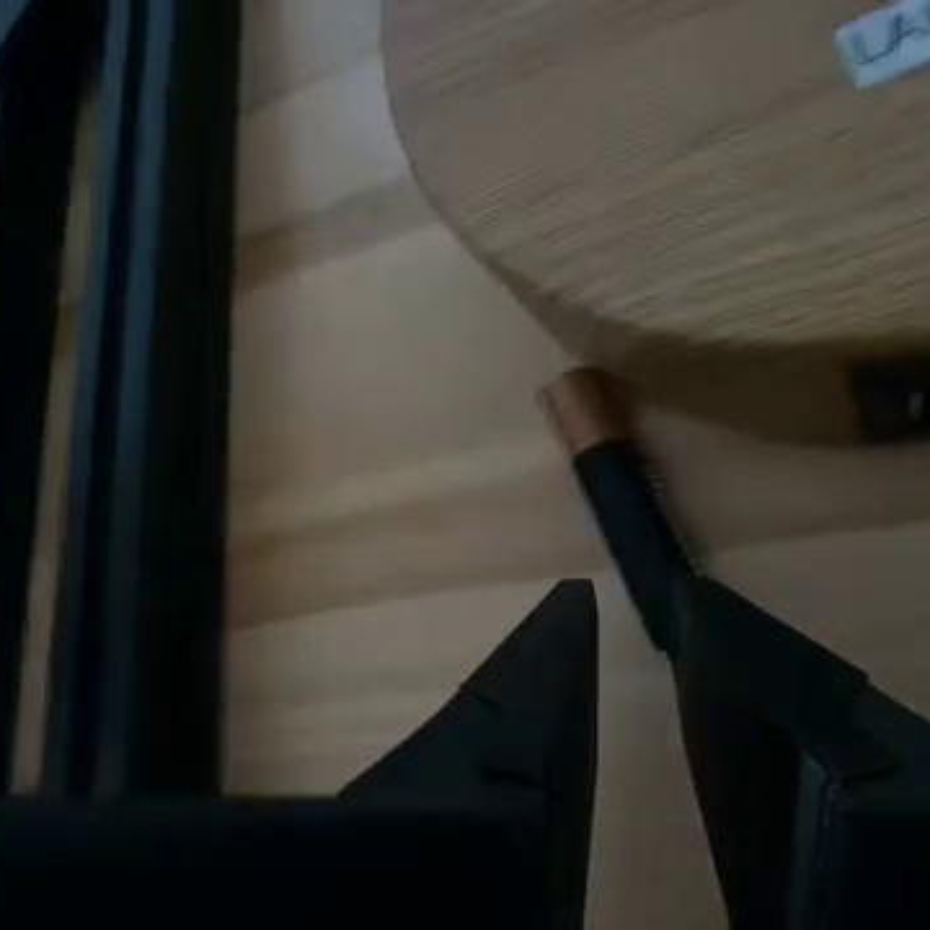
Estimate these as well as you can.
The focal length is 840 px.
1. What distance is the battery near (616,492) from the robot's fingertips, in cm?
2.0 cm.
